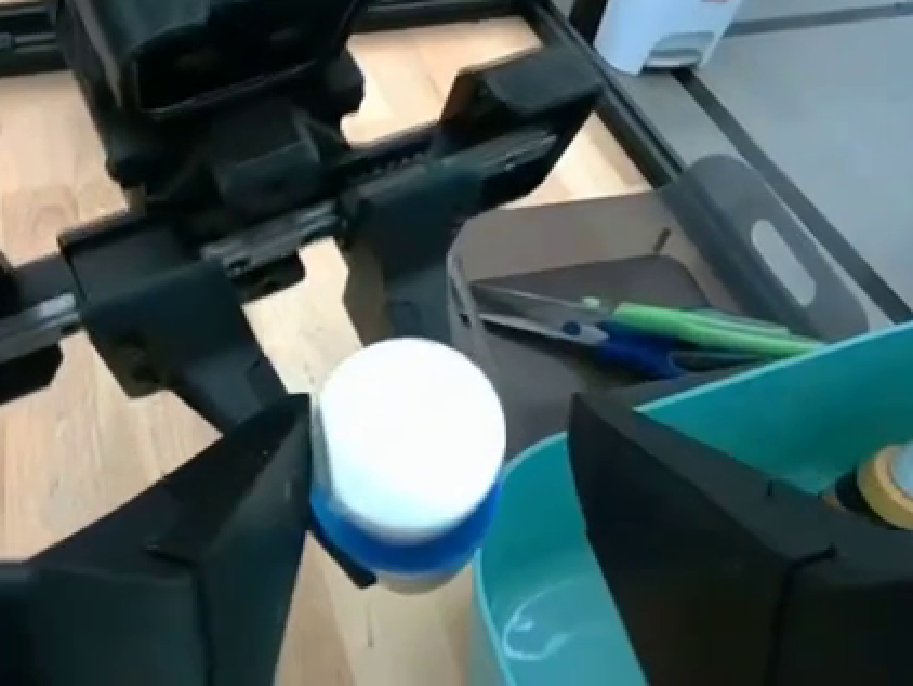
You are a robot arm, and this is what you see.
### Is it the paint bottle seen at column 903, row 490 or the white cap seen at column 407, row 407 that's farther from the camera?
The paint bottle.

### For my lab report, what is the width of the white cap seen at column 407, row 407? Use cm.
2.7 cm.

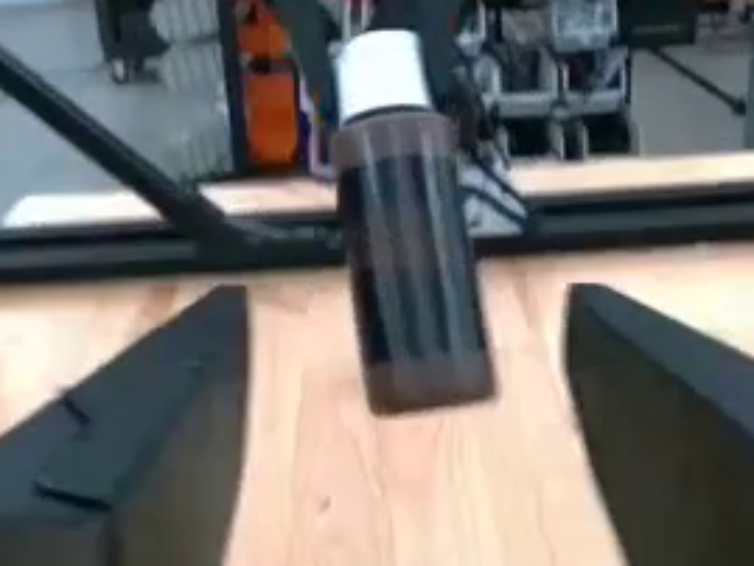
### For my lab report, what is the width of the paint bottle seen at column 410, row 256? Use cm.
3.1 cm.

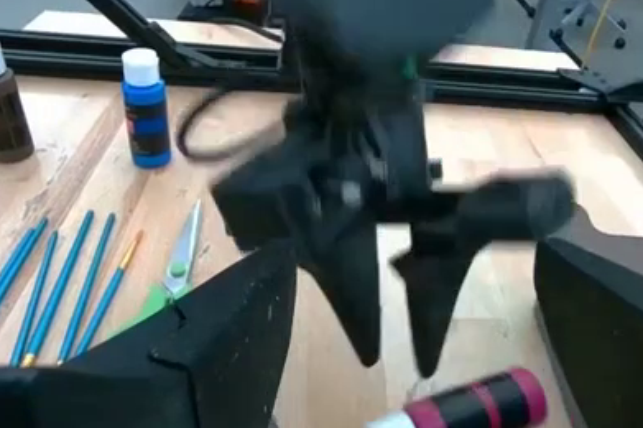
### For my lab report, what is the width of the blue bottle seen at column 142, row 83? Use cm.
3.0 cm.

